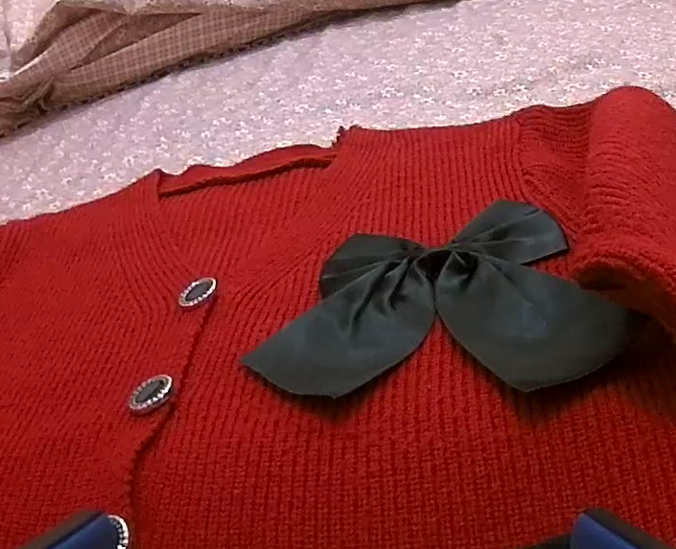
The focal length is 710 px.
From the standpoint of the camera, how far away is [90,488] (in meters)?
0.25

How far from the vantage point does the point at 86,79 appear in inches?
29.60

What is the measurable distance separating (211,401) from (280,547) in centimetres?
7.6

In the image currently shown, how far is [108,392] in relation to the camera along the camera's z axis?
0.30 metres

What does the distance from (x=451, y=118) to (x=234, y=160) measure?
0.16 meters

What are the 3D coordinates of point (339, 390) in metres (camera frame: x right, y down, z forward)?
(0.001, 0.043, 0.264)

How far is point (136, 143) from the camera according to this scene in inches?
23.87

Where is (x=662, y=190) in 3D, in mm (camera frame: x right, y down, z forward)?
(128, -36, 263)

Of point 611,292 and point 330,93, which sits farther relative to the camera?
point 330,93

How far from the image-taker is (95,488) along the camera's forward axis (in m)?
0.25

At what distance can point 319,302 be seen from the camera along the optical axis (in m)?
0.31

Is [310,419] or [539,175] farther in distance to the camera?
[539,175]

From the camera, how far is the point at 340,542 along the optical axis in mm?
219

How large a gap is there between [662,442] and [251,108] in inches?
18.34

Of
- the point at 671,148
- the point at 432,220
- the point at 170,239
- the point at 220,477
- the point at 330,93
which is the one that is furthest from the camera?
the point at 330,93

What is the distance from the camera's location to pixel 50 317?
14.54 inches

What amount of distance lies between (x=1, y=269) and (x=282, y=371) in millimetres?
241

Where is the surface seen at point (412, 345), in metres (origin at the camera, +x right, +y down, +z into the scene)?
(0.030, 0.028, 0.281)

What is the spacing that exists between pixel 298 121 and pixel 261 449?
350mm

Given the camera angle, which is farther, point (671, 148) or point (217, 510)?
point (671, 148)

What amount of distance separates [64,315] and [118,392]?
0.294ft

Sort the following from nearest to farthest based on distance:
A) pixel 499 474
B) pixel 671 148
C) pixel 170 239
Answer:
pixel 499 474 → pixel 671 148 → pixel 170 239

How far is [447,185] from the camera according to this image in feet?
1.25
